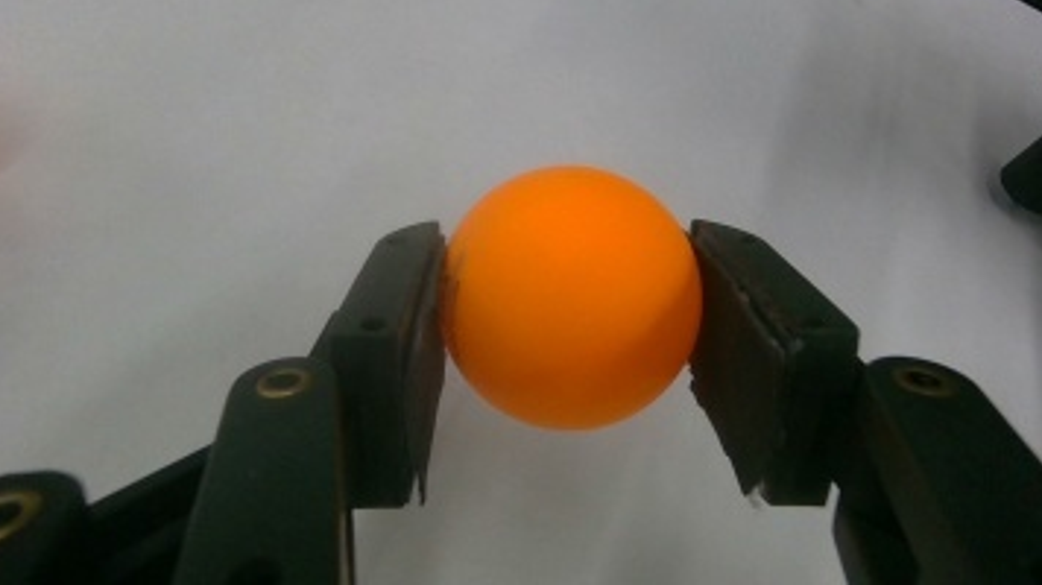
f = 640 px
To fit around the orange ball at (575, 285), the fingers should spread 3.3 cm.
The orange ball at (575, 285) lies at roughly 7.3 cm from the camera.
